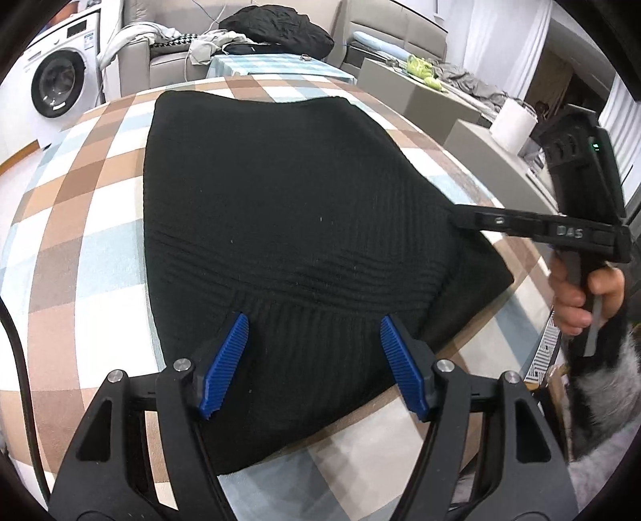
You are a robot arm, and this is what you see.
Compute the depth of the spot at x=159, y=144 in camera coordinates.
About 19.8 centimetres from the camera.
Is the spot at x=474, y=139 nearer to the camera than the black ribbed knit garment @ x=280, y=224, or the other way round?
The nearer one is the black ribbed knit garment @ x=280, y=224.
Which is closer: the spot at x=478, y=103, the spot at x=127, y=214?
Closer: the spot at x=127, y=214
